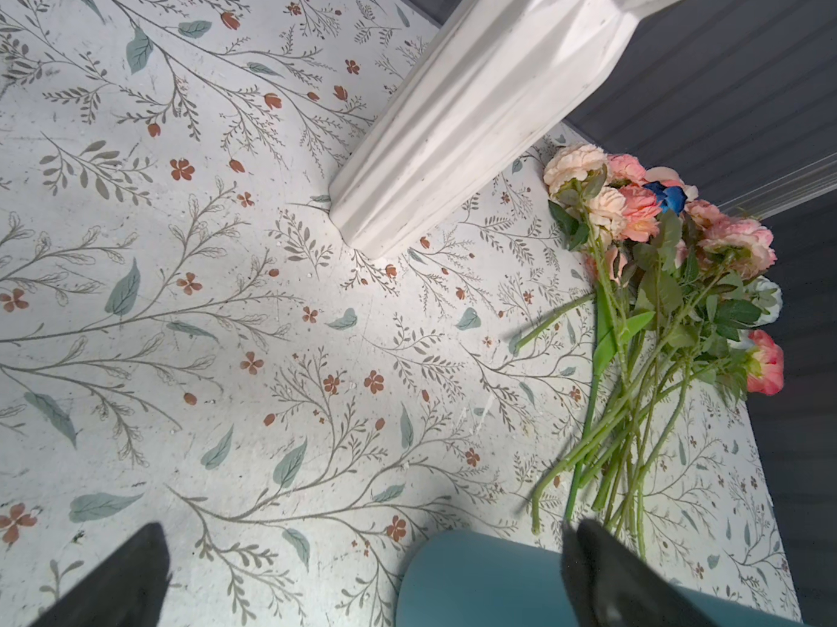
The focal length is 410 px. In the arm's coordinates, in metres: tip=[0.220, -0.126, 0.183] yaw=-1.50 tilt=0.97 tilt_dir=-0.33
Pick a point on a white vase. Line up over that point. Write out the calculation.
White vase: pixel (527, 47)
Where the gripper would land: (215, 518)
Offset right in the image: about 0.075 m
Offset up in the image: about 0.186 m
Image right, in the arm's axes = (cos(yaw), sin(yaw)) = (cos(-1.50), sin(-1.50)) = (0.071, -0.997)
Image up, in the arm's axes = (-sin(yaw), cos(yaw)) = (0.997, 0.071)
Move = offset right * image right + offset up * image up = 0.075 * (0.071, -0.997) + 0.186 * (0.997, 0.071) = (0.191, -0.062) m
Goal = tip + move = (0.220, -0.126) + (0.191, -0.062) = (0.411, -0.188) m
Distance to move = sqrt(0.191^2 + (-0.062)^2) = 0.201 m
Already lined up (within 0.02 m)? 0.201 >= 0.02, so no
